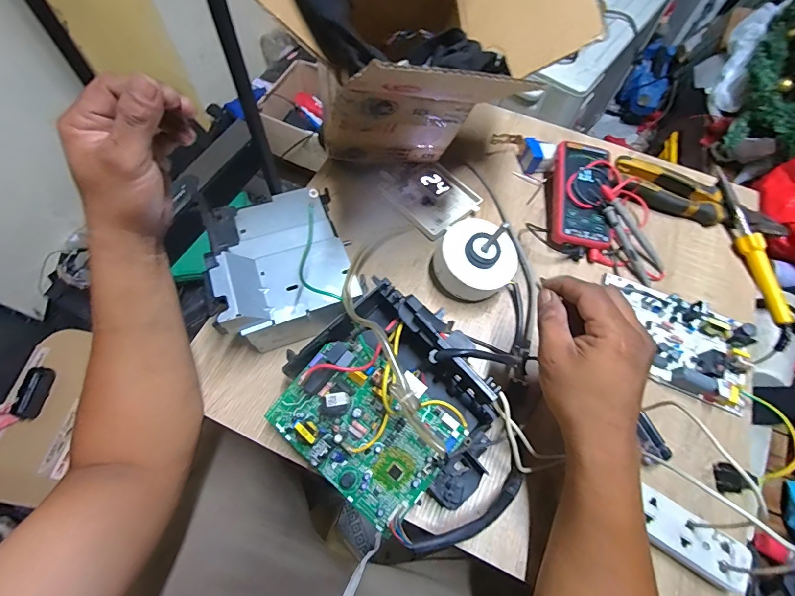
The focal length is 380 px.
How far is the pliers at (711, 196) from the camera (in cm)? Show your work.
Edges: (615, 166), (787, 233)
Real size across the line of sight ≈ 25.9 cm
Size in pixels = √((787 − 615)² + (233 − 166)²) = 185 px
Depth = focal length × real size ÷ size in pixels = 380 × 25.9 ÷ 185 = 53.2 cm
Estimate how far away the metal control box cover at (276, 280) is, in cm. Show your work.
Edges: (278, 194), (278, 348)
Real size across the line of sight ≈ 17.4 cm
Size in pixels = 348 − 194 = 154 px
Depth = focal length × real size ÷ size in pixels = 380 × 17.4 ÷ 154 = 42.9 cm
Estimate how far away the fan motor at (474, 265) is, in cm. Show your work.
Edges: (430, 262), (518, 262)
Real size across the line of sight ≈ 10.2 cm
Size in pixels = 518 − 430 = 88 px
Depth = focal length × real size ÷ size in pixels = 380 × 10.2 ÷ 88 = 44.0 cm
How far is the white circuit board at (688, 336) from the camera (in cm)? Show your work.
Edges: (602, 278), (755, 342)
Real size across the line of sight ≈ 19.1 cm
Size in pixels = √((755 − 602)² + (342 − 278)²) = 166 px
Depth = focal length × real size ÷ size in pixels = 380 × 19.1 ÷ 166 = 43.7 cm
